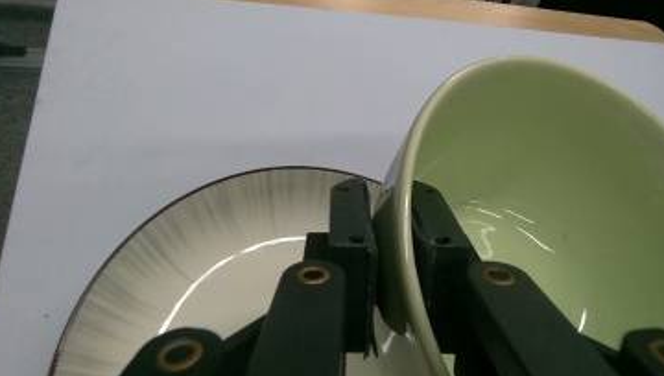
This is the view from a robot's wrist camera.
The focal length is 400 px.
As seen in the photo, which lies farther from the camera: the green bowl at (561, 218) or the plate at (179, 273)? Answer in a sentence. Measured from the camera, the farther of the green bowl at (561, 218) and the plate at (179, 273) is the plate.
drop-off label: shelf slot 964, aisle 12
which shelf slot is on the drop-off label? The label says shelf slot 964.
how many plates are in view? Just one
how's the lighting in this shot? A bit dim, with some glare off shiny surfaces
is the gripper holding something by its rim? Yes, the jaws are closed around a rim.
